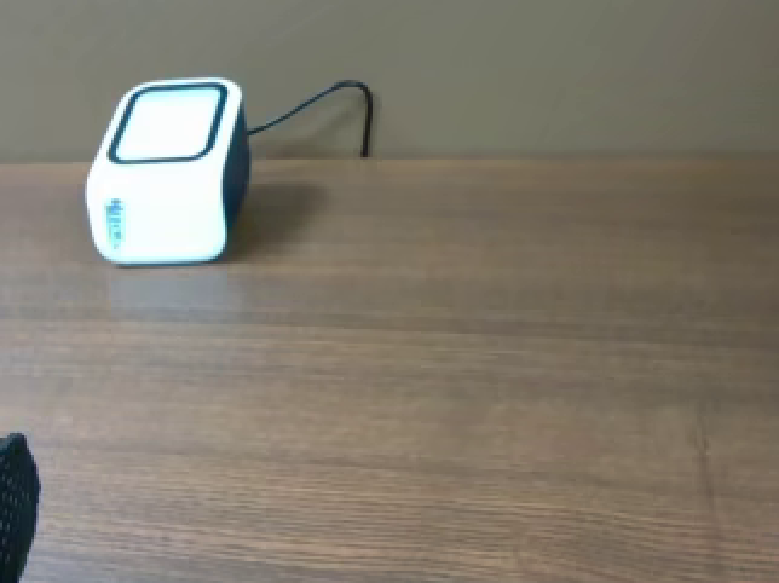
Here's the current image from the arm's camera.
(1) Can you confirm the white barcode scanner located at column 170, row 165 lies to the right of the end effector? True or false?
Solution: false
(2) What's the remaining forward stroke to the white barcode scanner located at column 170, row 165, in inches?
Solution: approx. 15.0 inches
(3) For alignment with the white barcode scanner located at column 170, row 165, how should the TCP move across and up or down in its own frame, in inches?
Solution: 6.1 inches to the left / 4.7 inches down
